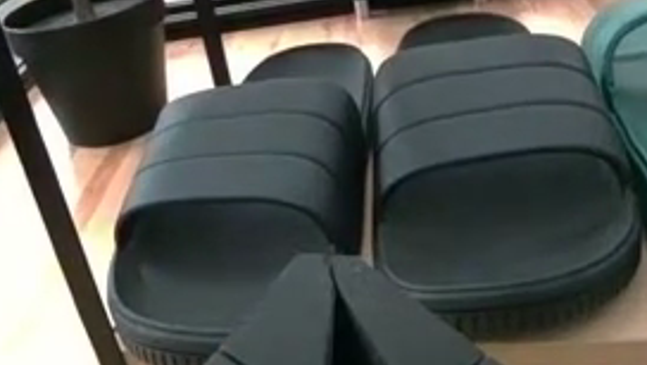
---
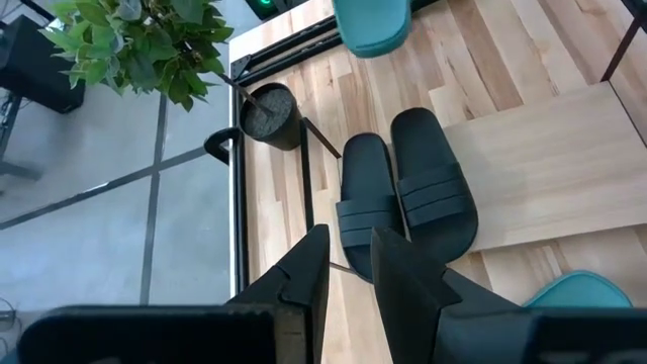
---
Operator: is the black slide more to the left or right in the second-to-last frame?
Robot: right
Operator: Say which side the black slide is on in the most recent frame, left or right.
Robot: right
